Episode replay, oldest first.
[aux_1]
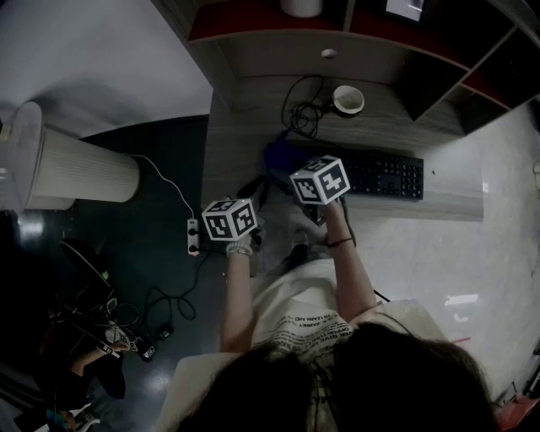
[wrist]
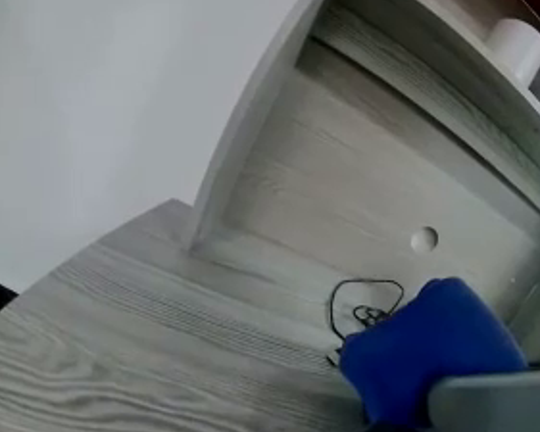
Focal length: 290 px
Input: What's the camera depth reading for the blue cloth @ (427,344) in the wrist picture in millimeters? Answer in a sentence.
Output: It's roughly 105 mm from the lens.
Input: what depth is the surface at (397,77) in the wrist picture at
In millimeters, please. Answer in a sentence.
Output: The depth is 368 mm.
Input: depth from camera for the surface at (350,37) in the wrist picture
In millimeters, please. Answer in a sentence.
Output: It's 364 mm away.
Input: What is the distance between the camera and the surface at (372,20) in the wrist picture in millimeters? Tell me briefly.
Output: Close to 343 mm.
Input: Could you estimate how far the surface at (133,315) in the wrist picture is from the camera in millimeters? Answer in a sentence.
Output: The surface at (133,315) in the wrist picture sits about 208 mm away.
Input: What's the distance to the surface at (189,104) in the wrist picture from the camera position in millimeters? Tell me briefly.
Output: Close to 437 mm.
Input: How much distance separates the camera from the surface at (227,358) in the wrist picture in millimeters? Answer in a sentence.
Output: It's 199 mm away.
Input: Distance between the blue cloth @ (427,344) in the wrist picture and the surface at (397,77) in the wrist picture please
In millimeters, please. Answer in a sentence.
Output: It's about 376 mm.
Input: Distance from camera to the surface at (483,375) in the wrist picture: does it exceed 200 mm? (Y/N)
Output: N.
